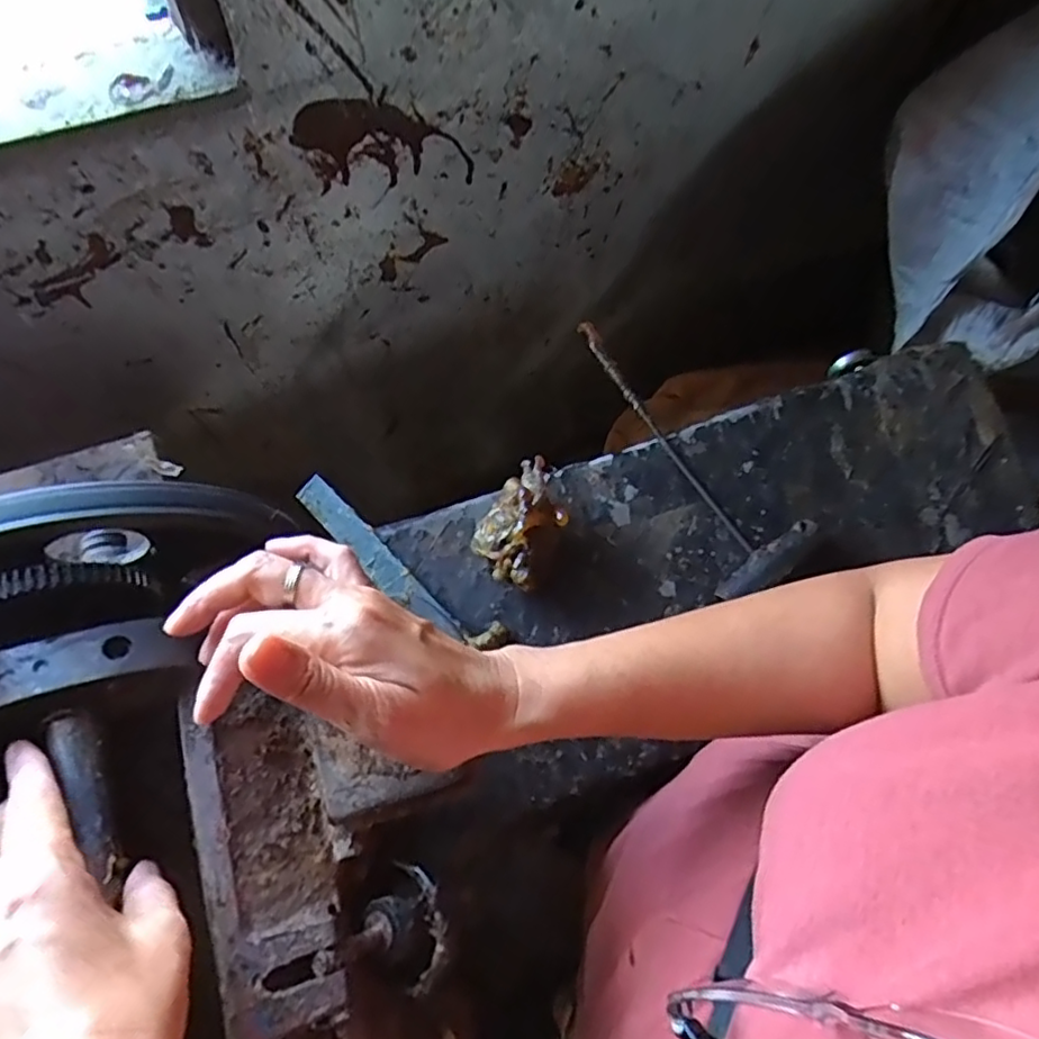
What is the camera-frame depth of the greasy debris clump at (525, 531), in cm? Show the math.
Edges: (543, 458), (474, 552)
Actual size parallel to the image plane ≈ 8.5 cm
Apparent size = √((543 − 474)² + (552 − 458)²) = 117 px
Focal length ≈ 680 px
Distance from the camera = focal length × actual size / apparent size = 680 × 8.5 / 117 = 49.4 cm
